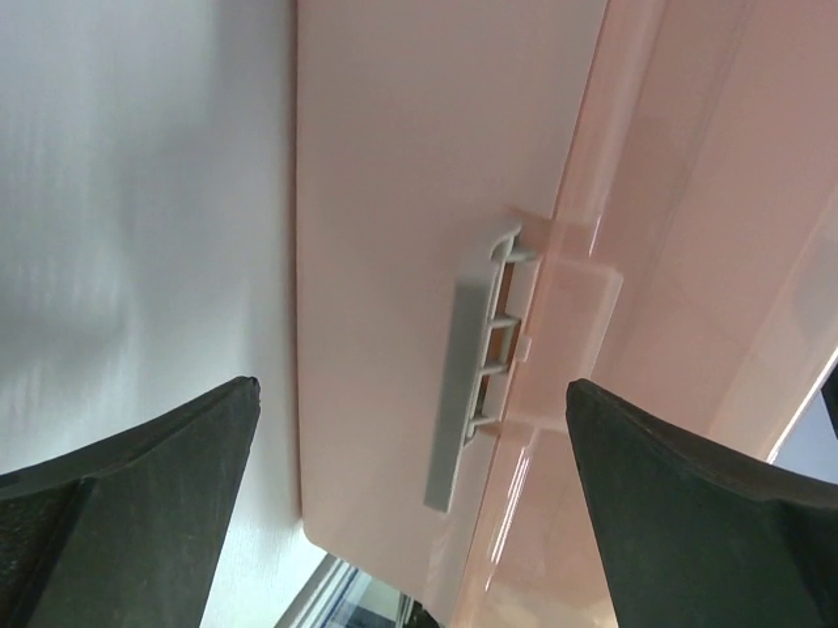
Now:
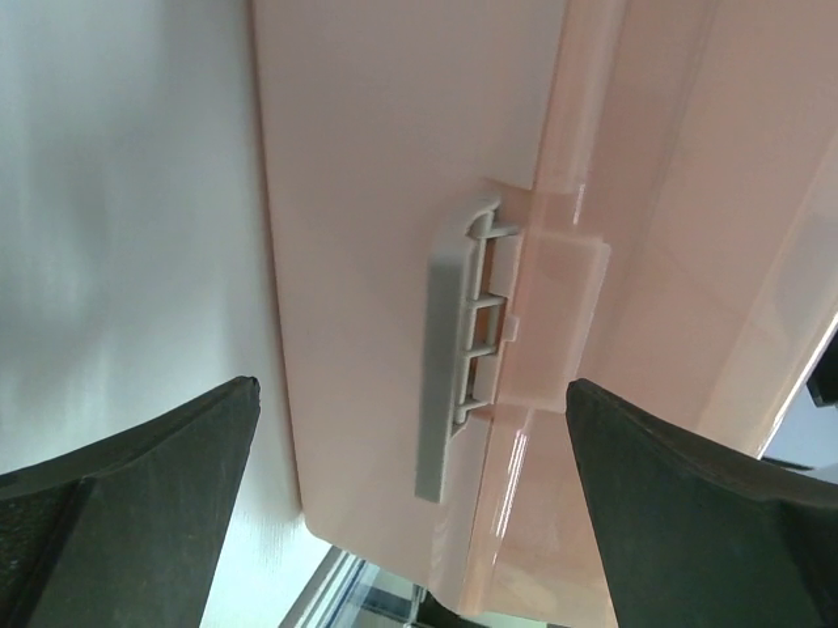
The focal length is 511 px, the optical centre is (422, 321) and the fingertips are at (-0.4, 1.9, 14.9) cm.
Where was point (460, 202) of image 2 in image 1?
[484, 227]
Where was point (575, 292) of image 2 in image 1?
[586, 317]
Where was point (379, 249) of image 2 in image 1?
[400, 266]
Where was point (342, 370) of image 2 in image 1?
[353, 380]
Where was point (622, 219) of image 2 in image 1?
[634, 251]
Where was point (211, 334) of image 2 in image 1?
[232, 337]
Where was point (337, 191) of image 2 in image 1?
[364, 208]
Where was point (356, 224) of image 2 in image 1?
[380, 241]
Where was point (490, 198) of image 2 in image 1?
[513, 224]
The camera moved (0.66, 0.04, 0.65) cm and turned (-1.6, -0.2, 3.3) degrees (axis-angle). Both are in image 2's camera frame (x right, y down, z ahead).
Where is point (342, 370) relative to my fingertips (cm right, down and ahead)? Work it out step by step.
Same point in image 1: (353, 380)
Lens distortion: small
With the camera's turn undone = (353, 380) rotated by (1.6, 0.2, -3.3) degrees = (358, 369)
Shift in x = 358 - 342 = 16 px
Pixels from centre = 358 - 422 = -64 px
Depth = (focal length * move right - pixels from centre * move ahead) / shift = (511 * 0.66 - (-64) * 0.65) / 16 = (337.26 - (-41.6)) / 16 = 378.86 / 16 = 23.7 cm
Right of the camera = (x - centre x) * depth / focal length = (342 - 422) * 23.7 / 511 = -3.7 cm
Down from the camera = (y - centre y) * depth / focal length = (370 - 321) * 23.7 / 511 = 2.3 cm
From the fingertips = (right, down, depth) - fingertips = (-3.7, 2.3, 23.7) - (-0.4, 1.9, 14.9) = (-3.3, 0.4, 8.8) cm
Would the fingertips close on that exact spot? no
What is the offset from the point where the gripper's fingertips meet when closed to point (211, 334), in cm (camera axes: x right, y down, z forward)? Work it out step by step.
Same point in image 1: (232, 337)
Lens distortion: small
With the camera's turn undone = (232, 337) rotated by (1.6, 0.2, -3.3) degrees = (235, 334)
Shift in x = 235 - 211 = 24 px
Pixels from centre = 235 - 422 = -187 px
Depth = (focal length * move right - pixels from centre * move ahead) / shift = (511 * 0.66 - (-187) * 0.65) / 24 = (337.26 - (-121.55)) / 24 = 458.81 / 24 = 19.1 cm
Right of the camera = (x - centre x) * depth / focal length = (211 - 422) * 19.1 / 511 = -7.9 cm
Down from the camera = (y - centre y) * depth / focal length = (334 - 321) * 19.1 / 511 = 0.5 cm
From the fingertips = (right, down, depth) - fingertips = (-7.9, 0.5, 19.1) - (-0.4, 1.9, 14.9) = (-7.5, -1.4, 4.2) cm
Would the fingertips close on that exact spot? no
